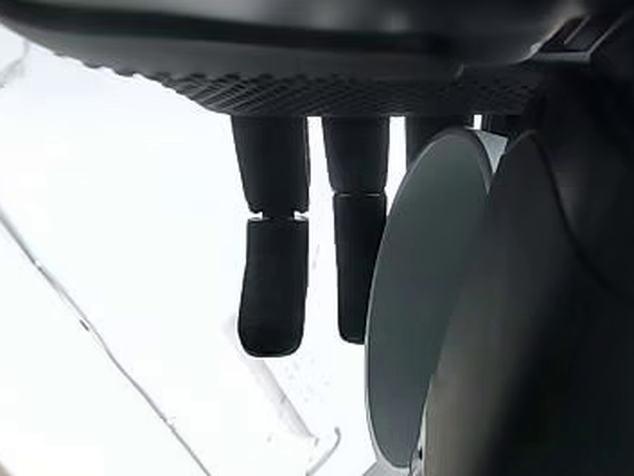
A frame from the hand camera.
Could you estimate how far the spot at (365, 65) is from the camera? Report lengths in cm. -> 6.3 cm
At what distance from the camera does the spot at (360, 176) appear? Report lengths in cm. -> 15.8 cm
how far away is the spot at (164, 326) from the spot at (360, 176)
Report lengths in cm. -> 62.8 cm
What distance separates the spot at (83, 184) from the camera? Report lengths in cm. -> 72.1 cm
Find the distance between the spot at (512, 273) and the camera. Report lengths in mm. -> 59 mm
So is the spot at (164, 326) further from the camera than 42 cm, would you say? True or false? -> true
